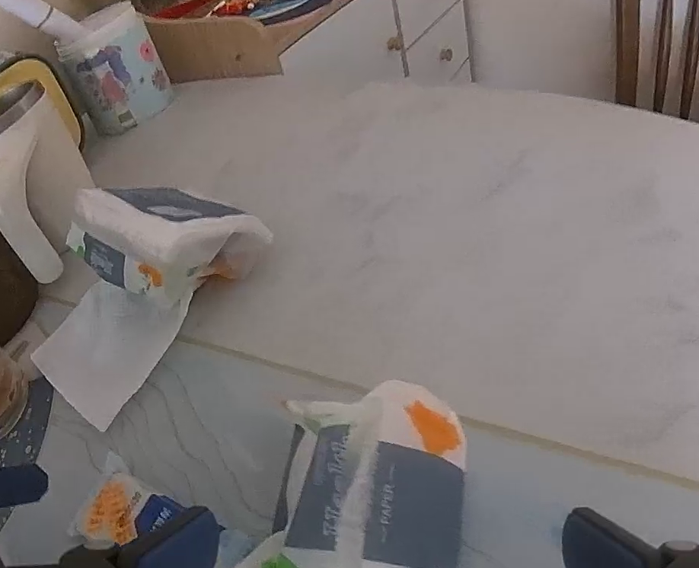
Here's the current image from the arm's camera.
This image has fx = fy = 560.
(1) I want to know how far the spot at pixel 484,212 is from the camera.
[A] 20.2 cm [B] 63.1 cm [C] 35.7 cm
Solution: C
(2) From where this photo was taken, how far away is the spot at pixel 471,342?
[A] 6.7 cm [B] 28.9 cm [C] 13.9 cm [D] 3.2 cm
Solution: B
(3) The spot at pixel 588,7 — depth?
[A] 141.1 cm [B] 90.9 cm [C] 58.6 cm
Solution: B
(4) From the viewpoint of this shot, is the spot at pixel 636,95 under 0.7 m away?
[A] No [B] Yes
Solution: A
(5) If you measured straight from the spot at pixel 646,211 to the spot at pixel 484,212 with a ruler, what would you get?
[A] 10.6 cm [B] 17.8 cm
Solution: A
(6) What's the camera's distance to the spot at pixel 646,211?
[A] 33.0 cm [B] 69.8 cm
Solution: A
